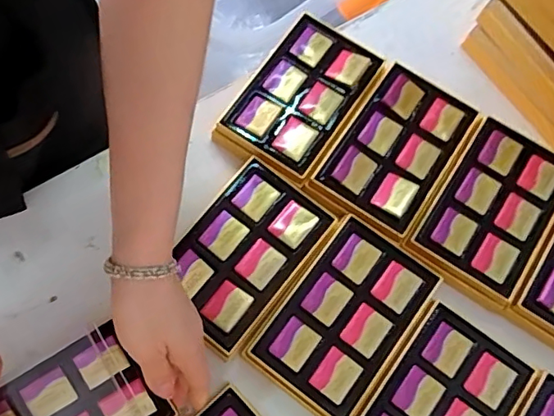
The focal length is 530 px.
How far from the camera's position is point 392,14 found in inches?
26.01

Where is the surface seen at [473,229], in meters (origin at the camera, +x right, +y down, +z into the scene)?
(0.179, 0.022, 0.537)

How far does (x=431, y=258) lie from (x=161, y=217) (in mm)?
282

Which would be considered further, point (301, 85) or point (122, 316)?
point (301, 85)

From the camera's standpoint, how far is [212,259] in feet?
1.567

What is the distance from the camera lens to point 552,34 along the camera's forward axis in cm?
56.3

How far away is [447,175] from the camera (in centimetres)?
55.3

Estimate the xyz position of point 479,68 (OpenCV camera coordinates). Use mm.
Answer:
(216, -150, 649)

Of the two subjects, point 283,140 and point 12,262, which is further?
point 283,140

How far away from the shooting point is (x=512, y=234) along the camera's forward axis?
54.1 cm

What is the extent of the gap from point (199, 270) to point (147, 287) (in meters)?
0.143

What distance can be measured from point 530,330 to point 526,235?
88 millimetres

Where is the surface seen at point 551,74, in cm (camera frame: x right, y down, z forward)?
(26.0, -12.6, 58.2)

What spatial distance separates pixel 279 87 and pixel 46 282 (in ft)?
0.984

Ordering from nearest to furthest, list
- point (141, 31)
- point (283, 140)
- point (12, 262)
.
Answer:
point (141, 31) < point (12, 262) < point (283, 140)

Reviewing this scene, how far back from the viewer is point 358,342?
476 mm

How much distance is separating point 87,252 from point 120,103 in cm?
20.4

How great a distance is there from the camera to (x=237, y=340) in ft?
1.493

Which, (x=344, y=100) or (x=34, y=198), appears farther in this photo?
(x=344, y=100)

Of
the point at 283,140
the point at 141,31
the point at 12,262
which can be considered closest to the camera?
the point at 141,31

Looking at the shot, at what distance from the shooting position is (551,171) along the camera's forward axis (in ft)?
1.888

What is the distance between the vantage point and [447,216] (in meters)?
0.534
